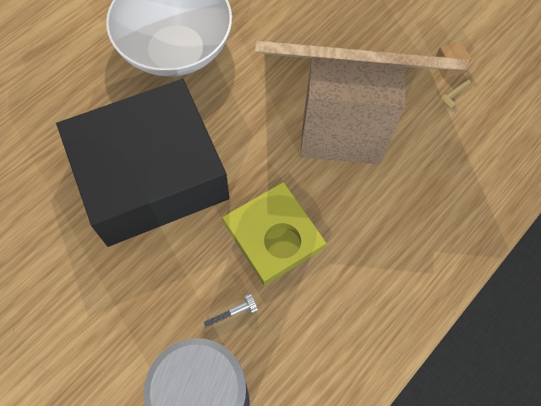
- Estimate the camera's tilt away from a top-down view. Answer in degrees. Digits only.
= 23
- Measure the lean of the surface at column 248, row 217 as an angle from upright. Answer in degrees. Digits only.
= 90
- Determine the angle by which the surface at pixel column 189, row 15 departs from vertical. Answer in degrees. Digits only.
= 45
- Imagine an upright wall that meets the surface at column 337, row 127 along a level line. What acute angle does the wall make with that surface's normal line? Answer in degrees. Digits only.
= 90
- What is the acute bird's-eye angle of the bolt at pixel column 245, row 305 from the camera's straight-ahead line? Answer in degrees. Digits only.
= 62
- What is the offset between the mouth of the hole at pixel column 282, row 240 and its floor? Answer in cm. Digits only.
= 1
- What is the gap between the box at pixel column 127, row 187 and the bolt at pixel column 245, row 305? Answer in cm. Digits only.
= 8
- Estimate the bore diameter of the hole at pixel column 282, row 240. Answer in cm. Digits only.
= 3
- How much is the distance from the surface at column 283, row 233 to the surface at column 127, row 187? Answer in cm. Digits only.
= 13
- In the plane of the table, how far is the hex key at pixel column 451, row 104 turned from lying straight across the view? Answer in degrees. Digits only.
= 38
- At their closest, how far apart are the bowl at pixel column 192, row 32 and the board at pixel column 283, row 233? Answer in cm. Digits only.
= 12
